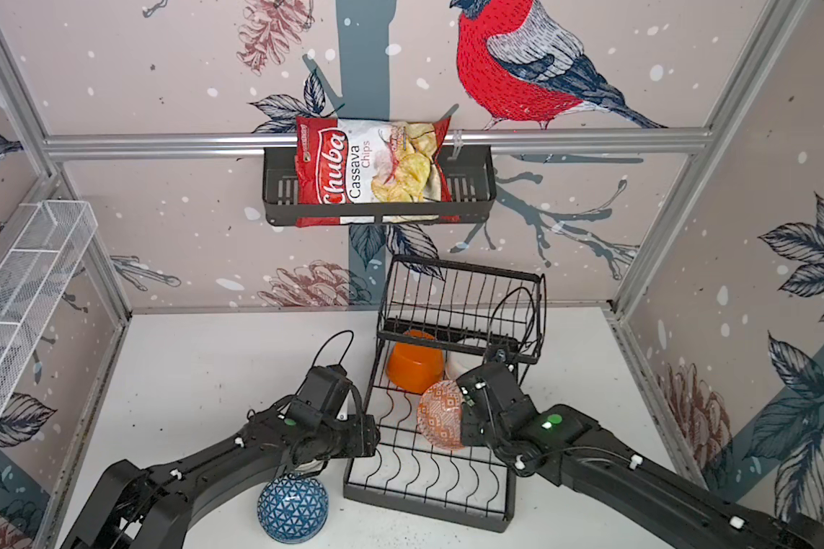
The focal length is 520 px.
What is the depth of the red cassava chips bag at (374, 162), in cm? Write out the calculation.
Physical size ≈ 14.3 cm
Edge pixels: (374, 117), (374, 206)
Apparent size = 206 − 117 = 89 px
Depth = focal length × physical size ÷ apparent size = 520 × 14.3 ÷ 89 = 83.6 cm
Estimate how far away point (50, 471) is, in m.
0.998
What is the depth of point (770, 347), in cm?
82.8
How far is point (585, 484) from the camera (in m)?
0.546
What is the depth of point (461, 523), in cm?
88.9
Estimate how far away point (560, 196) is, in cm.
106.2
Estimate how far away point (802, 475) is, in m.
0.780
